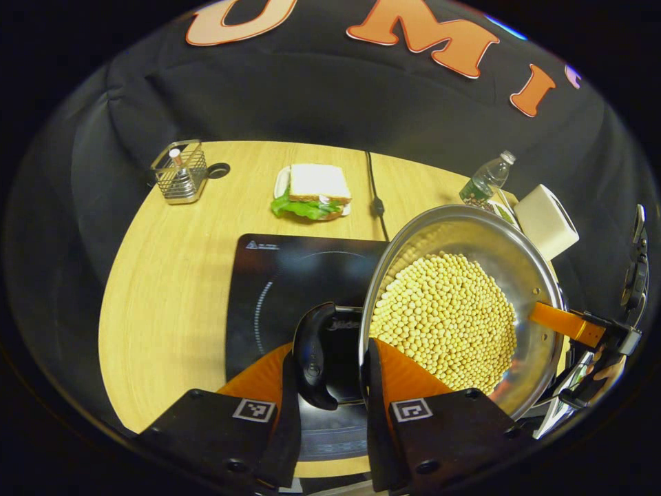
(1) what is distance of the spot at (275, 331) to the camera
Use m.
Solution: Roughly 0.222 m
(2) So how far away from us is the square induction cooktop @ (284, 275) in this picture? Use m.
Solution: Roughly 0.261 m
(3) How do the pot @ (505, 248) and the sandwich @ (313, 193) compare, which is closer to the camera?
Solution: The pot
